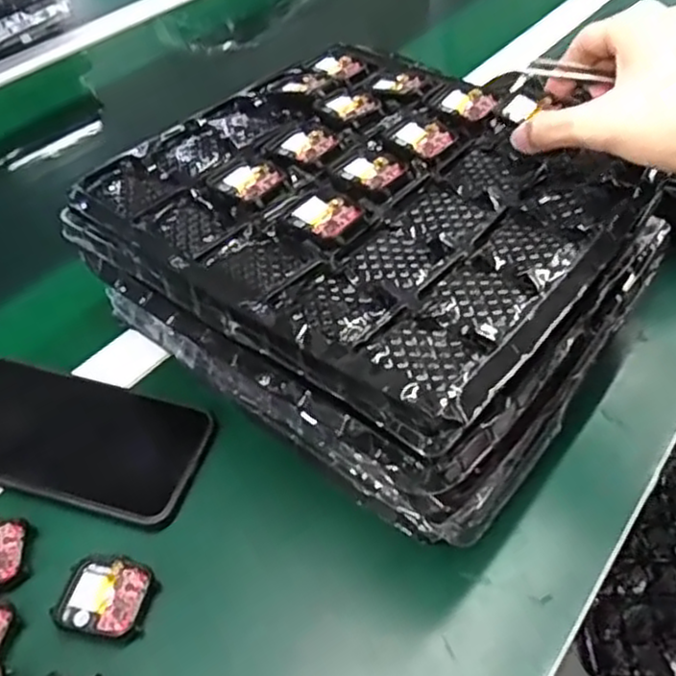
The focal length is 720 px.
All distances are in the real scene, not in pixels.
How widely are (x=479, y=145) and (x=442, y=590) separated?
26.6 centimetres

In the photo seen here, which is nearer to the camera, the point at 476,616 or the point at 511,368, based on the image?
the point at 511,368

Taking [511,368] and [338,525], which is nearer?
[511,368]

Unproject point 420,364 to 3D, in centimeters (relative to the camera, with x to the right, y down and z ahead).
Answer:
(3.8, 1.1, 33.4)

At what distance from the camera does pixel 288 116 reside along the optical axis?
1.618 feet

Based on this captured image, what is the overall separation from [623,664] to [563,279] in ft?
2.92

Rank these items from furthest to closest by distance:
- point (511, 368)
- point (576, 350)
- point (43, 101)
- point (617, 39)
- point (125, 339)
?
point (43, 101) > point (125, 339) > point (576, 350) > point (617, 39) > point (511, 368)

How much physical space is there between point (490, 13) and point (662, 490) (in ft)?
3.05

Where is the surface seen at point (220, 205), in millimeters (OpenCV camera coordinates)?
(-70, -80, 426)

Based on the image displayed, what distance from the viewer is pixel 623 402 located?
0.46m

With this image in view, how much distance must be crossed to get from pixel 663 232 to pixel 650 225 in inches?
0.45

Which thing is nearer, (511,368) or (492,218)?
(511,368)

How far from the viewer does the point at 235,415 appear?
0.46 m

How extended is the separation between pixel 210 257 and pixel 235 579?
172 millimetres

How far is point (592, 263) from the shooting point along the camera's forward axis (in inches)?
14.26

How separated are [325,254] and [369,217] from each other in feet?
0.13

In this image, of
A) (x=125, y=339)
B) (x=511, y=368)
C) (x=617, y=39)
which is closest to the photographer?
(x=511, y=368)

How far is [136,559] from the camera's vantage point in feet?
1.33

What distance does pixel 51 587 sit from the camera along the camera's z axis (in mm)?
400

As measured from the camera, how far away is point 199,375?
47.5 cm

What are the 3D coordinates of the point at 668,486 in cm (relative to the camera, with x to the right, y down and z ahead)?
(53.4, 23.5, 117.4)

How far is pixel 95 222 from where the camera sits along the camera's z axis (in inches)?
16.65

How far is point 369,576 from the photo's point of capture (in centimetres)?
39.9
